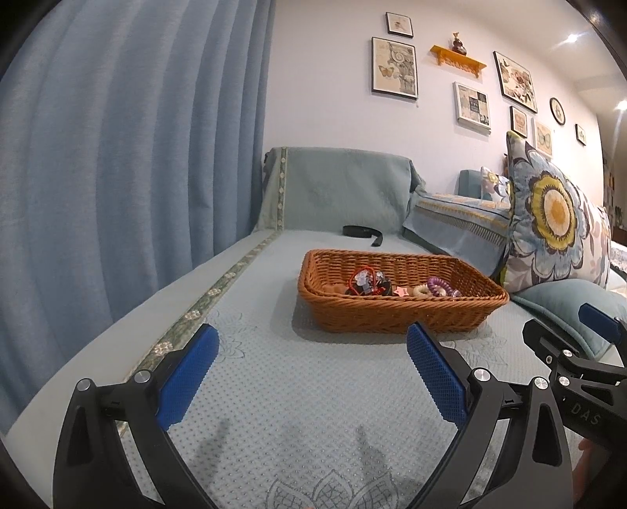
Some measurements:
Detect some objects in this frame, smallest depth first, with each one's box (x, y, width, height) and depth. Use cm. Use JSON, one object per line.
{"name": "brown wicker basket", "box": [298, 249, 211, 85], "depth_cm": 26.4}
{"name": "purple beaded bracelet", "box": [426, 276, 36, 21], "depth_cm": 32.2}
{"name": "beige hair tie", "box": [412, 284, 20, 14], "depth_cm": 36.2}
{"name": "floral throw pillow", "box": [481, 167, 29, 39], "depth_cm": 103.6}
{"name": "black strap", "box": [342, 225, 41, 22], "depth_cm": 109.6}
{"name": "framed picture", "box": [372, 37, 46, 62], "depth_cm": 112.5}
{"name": "framed picture", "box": [453, 82, 38, 52], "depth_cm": 114.7}

